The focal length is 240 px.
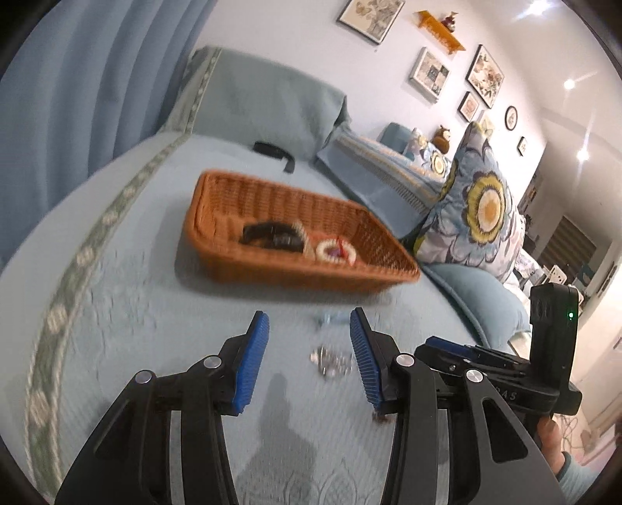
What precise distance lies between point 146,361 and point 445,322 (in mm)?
435

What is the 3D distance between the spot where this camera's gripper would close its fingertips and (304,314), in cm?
12.1

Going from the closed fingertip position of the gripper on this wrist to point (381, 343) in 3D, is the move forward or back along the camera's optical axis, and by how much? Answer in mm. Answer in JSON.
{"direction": "back", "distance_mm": 40}

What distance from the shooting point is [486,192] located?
0.440m

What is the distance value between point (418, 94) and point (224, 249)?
5.624 ft

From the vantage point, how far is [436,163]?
124.4 cm

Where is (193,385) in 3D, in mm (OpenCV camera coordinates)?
(-38, 41, 62)

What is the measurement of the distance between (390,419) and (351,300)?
15.9cm

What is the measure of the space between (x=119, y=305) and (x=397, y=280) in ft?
0.965

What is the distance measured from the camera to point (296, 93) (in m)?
0.949

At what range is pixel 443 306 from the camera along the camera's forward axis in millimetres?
426

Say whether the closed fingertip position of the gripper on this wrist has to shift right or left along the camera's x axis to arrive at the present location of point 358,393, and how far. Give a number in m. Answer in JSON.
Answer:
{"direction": "right", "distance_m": 0.043}

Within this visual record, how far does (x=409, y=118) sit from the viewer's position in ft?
4.382

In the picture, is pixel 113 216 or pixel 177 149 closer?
pixel 113 216

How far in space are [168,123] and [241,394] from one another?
43.93 inches

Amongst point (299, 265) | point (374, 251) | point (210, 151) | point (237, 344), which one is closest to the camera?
point (237, 344)

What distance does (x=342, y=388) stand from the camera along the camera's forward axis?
189mm

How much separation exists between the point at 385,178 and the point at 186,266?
68.0 centimetres

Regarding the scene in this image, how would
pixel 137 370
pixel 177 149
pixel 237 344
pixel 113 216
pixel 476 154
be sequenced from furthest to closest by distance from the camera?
pixel 177 149 > pixel 476 154 > pixel 113 216 > pixel 137 370 > pixel 237 344

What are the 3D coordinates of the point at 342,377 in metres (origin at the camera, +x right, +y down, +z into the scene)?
(0.029, 0.110, 0.199)

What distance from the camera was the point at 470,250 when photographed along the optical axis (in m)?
0.498

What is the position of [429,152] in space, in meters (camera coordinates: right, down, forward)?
(0.711, -0.625, 1.210)

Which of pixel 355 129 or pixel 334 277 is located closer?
pixel 334 277

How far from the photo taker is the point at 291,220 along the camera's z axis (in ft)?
1.237

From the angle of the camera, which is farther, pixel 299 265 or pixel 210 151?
pixel 210 151

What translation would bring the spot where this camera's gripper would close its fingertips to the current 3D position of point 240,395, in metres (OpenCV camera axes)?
(-0.023, 0.011, -0.064)

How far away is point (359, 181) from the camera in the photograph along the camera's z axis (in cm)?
82.2
